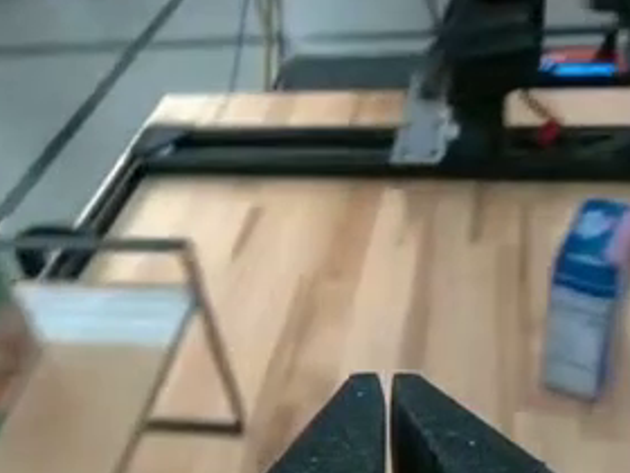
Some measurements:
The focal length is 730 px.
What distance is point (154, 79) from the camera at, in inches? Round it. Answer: 116 inches
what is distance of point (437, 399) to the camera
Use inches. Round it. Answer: 4 inches
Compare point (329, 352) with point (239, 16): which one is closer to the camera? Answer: point (329, 352)
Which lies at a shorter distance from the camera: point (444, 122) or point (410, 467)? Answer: point (410, 467)
